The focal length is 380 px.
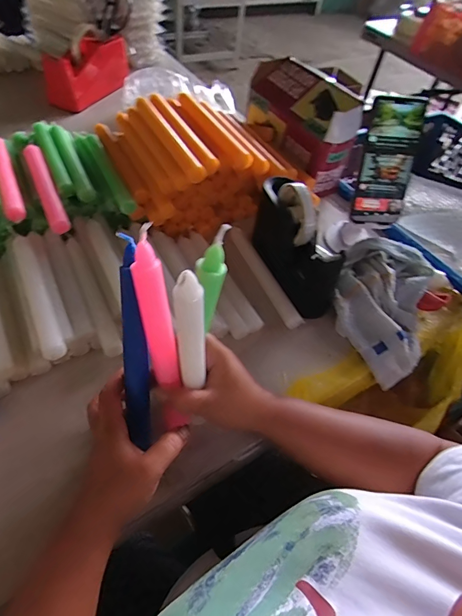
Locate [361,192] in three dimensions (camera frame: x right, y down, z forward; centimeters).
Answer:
(18.7, -16.6, 53.8)

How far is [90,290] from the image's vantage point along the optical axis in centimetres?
46.9

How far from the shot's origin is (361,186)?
53.6 cm

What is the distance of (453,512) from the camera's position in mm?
257

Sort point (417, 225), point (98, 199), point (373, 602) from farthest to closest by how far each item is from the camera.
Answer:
point (417, 225) → point (98, 199) → point (373, 602)

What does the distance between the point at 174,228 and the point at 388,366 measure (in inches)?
14.45

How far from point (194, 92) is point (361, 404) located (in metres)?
0.69

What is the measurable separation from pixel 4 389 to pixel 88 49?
0.76 metres

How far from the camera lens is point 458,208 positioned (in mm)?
734

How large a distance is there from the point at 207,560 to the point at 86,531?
0.494 ft

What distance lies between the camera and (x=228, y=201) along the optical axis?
60.8cm

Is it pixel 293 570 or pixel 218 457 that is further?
pixel 218 457

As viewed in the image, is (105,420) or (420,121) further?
(420,121)

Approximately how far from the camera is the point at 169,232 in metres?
0.59

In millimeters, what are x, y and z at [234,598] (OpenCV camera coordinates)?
(2, 182, 236)

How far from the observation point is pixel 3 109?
0.80m

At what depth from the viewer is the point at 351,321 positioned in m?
0.49

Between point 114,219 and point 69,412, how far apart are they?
0.29 meters

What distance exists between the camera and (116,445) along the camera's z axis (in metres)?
0.32

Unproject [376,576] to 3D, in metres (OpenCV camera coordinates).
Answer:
(0.086, 0.160, 0.223)

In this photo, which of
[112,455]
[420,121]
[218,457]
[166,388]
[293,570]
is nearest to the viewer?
[293,570]

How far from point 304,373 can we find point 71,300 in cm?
29.8

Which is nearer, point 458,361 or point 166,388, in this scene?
point 166,388
